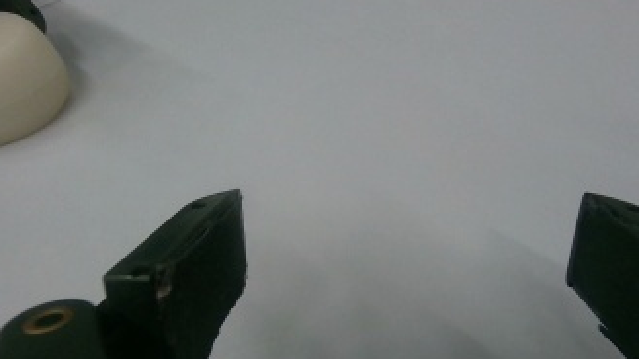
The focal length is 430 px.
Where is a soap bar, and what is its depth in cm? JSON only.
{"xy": [10, 77], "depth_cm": 17.3}
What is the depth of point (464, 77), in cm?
21.7
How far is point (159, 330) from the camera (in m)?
0.063
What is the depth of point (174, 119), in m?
0.196
